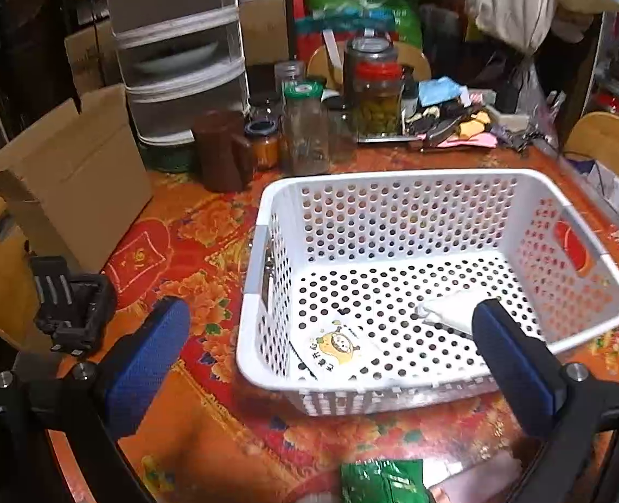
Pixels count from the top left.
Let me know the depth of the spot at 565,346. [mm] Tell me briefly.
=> Around 169 mm.
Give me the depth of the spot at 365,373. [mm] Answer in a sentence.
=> I'd say 296 mm.
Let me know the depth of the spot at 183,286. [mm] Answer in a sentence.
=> It's 399 mm away.
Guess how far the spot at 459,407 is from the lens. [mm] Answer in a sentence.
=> It's about 270 mm away.
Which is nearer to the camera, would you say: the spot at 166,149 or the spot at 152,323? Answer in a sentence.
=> The spot at 152,323 is nearer.
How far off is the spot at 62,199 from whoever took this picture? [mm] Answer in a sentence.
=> It's roughly 325 mm from the lens.
